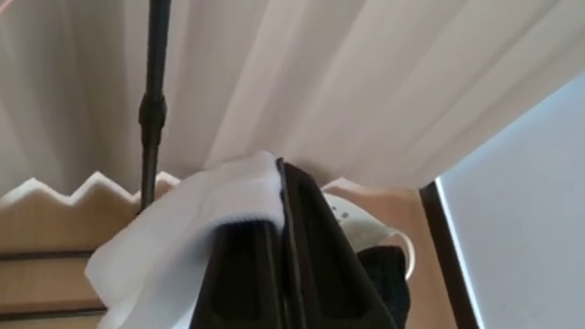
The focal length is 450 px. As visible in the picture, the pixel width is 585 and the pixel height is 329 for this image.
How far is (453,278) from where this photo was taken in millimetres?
1696

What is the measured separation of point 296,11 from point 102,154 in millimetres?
637

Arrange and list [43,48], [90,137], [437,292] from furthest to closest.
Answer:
1. [437,292]
2. [90,137]
3. [43,48]

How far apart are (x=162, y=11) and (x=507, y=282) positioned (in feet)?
4.564

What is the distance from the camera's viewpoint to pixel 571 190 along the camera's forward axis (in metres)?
1.250

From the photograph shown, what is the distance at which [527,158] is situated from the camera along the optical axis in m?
1.390

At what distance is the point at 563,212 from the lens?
126.9cm

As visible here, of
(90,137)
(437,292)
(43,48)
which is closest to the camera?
(43,48)

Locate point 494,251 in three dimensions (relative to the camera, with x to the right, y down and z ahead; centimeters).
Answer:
(63.4, 28.0, 150.0)

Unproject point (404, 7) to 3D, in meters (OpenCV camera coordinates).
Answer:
(0.191, -0.275, 0.846)

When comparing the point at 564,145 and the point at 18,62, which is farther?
the point at 564,145

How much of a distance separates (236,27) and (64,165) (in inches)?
25.39

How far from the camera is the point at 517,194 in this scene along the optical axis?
56.08 inches

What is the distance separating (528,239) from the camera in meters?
1.374

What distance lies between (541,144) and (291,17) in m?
0.880

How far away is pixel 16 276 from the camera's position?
1208mm

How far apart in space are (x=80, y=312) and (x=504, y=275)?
128.7cm

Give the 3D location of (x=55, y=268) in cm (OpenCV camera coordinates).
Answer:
(-71.8, 31.2, 126.5)

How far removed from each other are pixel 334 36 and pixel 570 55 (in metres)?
0.530

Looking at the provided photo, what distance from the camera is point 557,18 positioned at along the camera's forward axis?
3.049 feet

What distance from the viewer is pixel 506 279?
4.741ft

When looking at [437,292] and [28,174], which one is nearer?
[28,174]

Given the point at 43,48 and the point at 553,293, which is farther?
the point at 553,293
